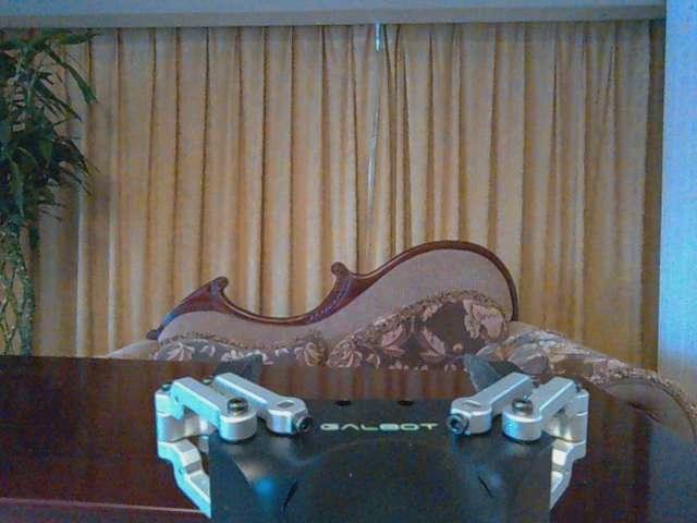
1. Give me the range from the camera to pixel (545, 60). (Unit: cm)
244.5cm
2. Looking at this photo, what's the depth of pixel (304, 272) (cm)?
253.4cm
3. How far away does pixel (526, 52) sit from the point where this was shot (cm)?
244.9cm
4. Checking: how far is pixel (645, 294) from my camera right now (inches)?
93.7in
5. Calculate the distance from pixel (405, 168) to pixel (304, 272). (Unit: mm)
855mm
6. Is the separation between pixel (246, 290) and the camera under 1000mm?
no
